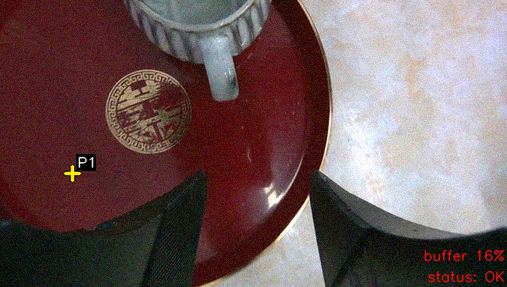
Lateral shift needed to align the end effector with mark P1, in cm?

left 15.6

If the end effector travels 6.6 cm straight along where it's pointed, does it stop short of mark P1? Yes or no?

No

